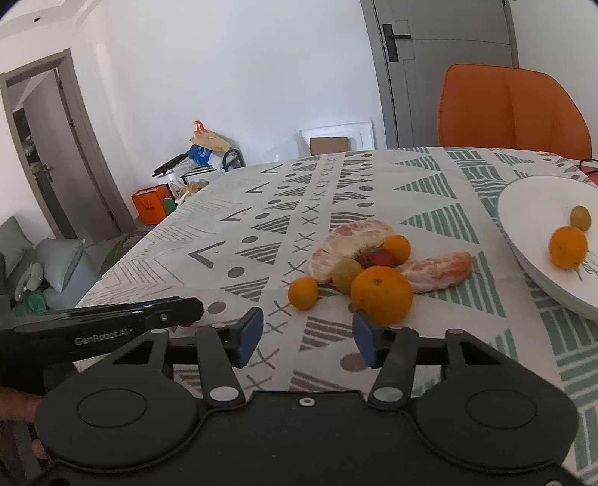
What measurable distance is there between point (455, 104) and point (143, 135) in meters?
2.348

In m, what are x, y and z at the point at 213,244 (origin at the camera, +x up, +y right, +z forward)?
(0.003, -0.111, 0.319)

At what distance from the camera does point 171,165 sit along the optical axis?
1.837 metres

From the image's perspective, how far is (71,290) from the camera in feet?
3.459

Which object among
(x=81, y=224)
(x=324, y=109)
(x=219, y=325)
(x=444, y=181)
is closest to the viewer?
(x=219, y=325)

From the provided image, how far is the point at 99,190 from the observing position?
2.160 m

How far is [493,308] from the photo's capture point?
16.6cm

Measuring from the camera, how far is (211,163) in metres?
1.706

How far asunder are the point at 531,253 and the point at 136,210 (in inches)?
115.52

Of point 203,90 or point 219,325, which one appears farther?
point 203,90

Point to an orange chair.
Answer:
(512, 112)

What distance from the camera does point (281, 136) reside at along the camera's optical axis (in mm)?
1733

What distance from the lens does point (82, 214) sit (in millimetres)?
2311

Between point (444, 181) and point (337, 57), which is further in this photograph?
point (337, 57)

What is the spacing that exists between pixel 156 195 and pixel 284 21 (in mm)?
1693

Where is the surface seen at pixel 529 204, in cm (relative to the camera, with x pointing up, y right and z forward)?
(4.3, 22.3, 21.2)

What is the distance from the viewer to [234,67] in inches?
58.71

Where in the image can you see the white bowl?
(522, 210)

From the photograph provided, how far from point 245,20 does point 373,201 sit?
5.648 feet
